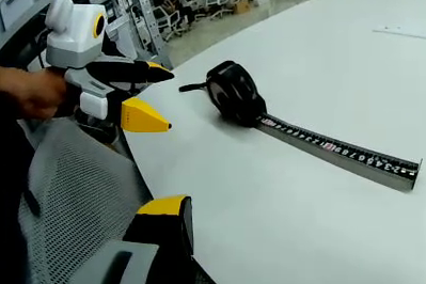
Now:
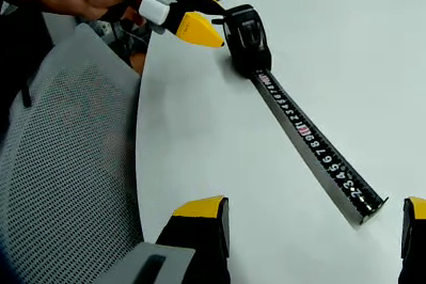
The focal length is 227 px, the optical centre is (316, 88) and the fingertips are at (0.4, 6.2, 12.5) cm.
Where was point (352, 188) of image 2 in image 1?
[392, 167]
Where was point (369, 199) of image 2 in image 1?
[408, 168]
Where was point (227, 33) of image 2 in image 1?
[219, 92]
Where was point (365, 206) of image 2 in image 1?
[409, 174]
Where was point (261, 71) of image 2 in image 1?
[260, 116]
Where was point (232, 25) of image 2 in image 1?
[223, 82]
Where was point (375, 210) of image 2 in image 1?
[416, 173]
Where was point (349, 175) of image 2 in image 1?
[384, 160]
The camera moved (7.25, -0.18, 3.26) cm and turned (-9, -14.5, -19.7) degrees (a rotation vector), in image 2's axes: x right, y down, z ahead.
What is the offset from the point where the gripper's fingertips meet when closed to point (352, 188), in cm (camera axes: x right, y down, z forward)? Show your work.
Match in image 1: (392, 167)
Lens distortion: large, but it mostly cancels out here
Corrected for the turn = (392, 167) rotated by (9, 14.5, 19.7) degrees = (427, 167)
Disparity in x = 427 - 352 = 75 px
Pixels from centre = 427 - 316 = 111 px
Depth = (focal length × move right - pixels from centre × move ahead) / disparity = (227 × 7.25 - 111 × 3.26) / 75 = (1645.75 - 361.86) / 75 = 1283.89 / 75 = 17.1 cm
Right of the camera ≈ 3.0 cm
Down from the camera ≈ 8.2 cm
Offset = (right, down, depth) - fingertips = (3.0, 8.2, 17.1) - (0.4, 6.2, 12.5) = (2.6, 2.0, 4.6) cm
Would closing now pinch that exact spot? no
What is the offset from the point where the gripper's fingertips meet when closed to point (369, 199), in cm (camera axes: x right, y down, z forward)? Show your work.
Match in image 1: (408, 168)
Lens distortion: large, but it mostly cancels out here
Corrected for the turn = (408, 168) rotated by (9, 14.5, 19.7) degrees = (444, 176)
Disparity in x = 444 - 369 = 75 px
Pixels from centre = 444 - 316 = 128 px
Depth = (focal length × move right - pixels from centre × move ahead) / disparity = (227 × 7.25 - 128 × 3.26) / 75 = (1645.75 - 417.28) / 75 = 1228.47 / 75 = 16.4 cm
Right of the camera ≈ 4.3 cm
Down from the camera ≈ 8.9 cm
Offset = (right, down, depth) - fingertips = (4.3, 8.9, 16.4) - (0.4, 6.2, 12.5) = (3.9, 2.7, 3.9) cm
Would closing now pinch that exact spot? no
